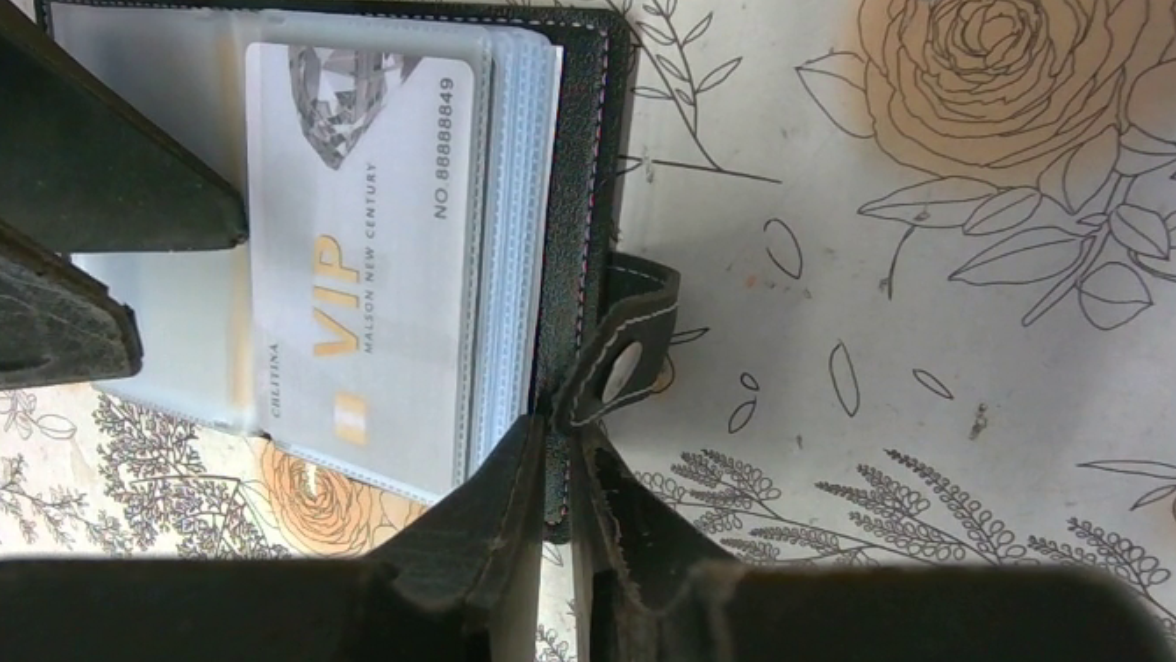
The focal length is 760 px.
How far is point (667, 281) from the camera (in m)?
0.14
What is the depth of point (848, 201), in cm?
12.4
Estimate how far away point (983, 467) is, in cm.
12.4
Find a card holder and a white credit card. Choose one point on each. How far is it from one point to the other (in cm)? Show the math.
Card holder: pixel (597, 278), depth: about 13.9 cm
White credit card: pixel (364, 143), depth: about 14.5 cm
Offset across the image: about 5.2 cm
Depth offset = 14.5 - 13.9 = 0.6 cm
Straight-line distance = sqrt(offset across the image^2 + depth offset^2) = sqrt(5.2^2 + 0.6^2) = 5.2 cm
